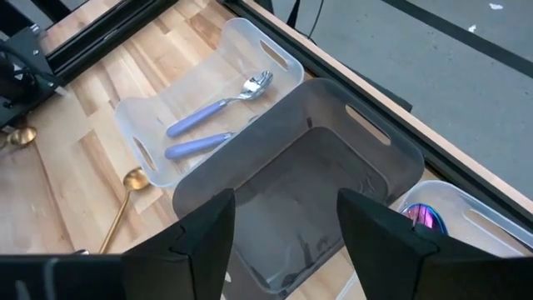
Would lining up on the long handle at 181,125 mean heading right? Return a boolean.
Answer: False
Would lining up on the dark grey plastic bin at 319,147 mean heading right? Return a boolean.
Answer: True
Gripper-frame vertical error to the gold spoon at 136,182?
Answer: In the gripper frame, the vertical correction needed to align with the gold spoon at 136,182 is 11.1 cm down.
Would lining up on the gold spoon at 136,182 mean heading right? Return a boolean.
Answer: False
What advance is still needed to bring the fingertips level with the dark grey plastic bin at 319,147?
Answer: The dark grey plastic bin at 319,147 is 21.1 cm ahead.
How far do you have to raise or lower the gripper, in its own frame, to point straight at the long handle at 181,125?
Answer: The TCP, moving up or down in the gripper's frame to center on the long handle at 181,125, needs to go 4.3 cm down.
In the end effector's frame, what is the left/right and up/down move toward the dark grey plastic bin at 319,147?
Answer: The alignment correction needed for the dark grey plastic bin at 319,147 in the gripper's frame is 5.5 cm to the right and 5.4 cm down.
